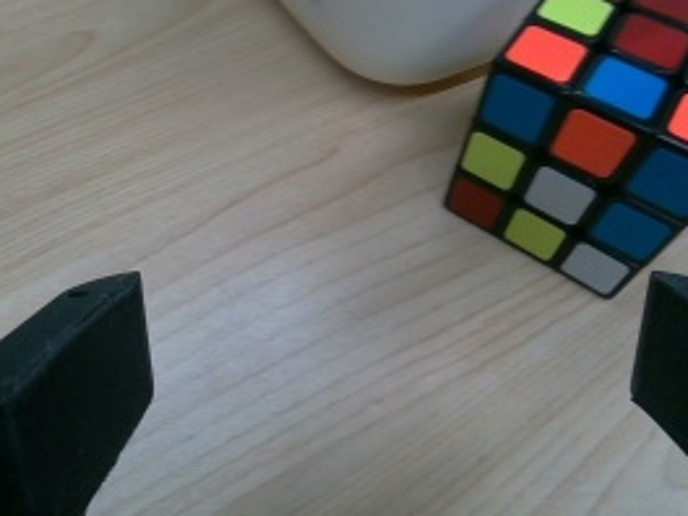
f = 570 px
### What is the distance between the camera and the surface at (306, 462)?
Estimated at 5.2 inches.

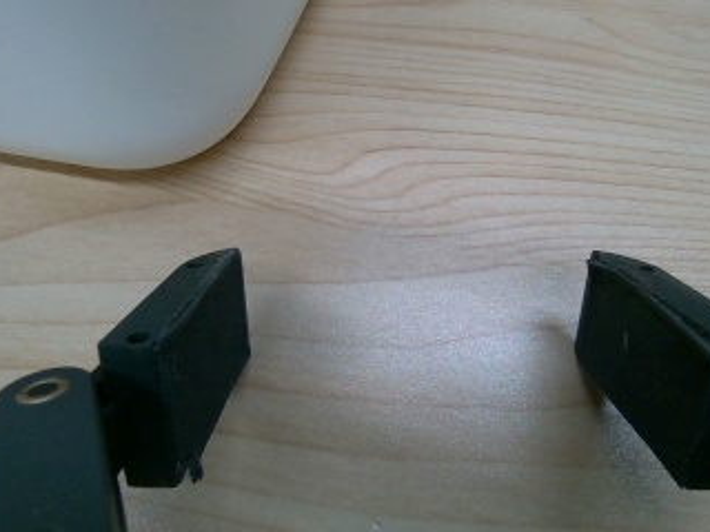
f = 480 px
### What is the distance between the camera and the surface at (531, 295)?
Estimated at 4.2 inches.

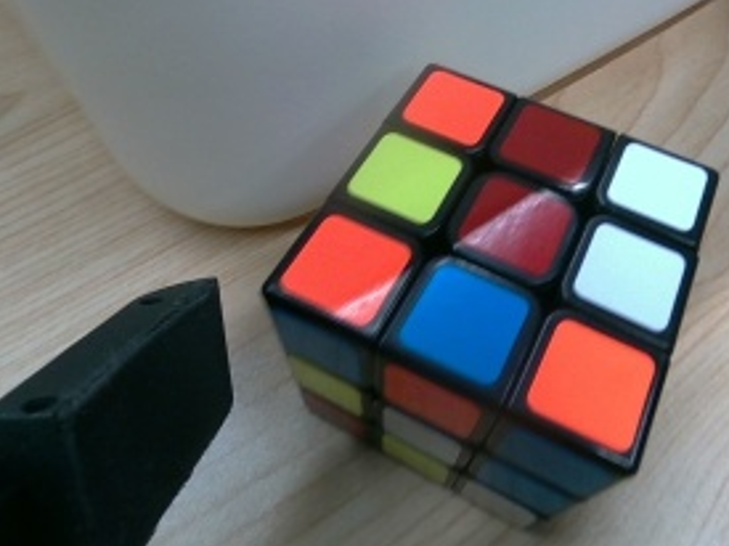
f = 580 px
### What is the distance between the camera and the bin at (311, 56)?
Estimated at 4.2 inches.

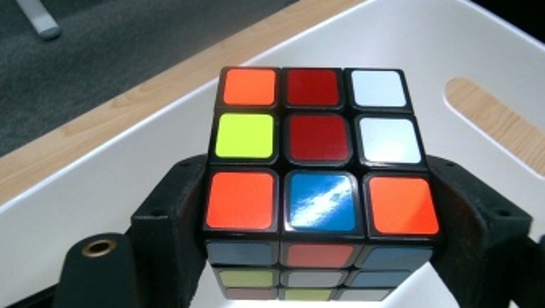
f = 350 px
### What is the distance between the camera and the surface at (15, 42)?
Estimated at 46.9 inches.

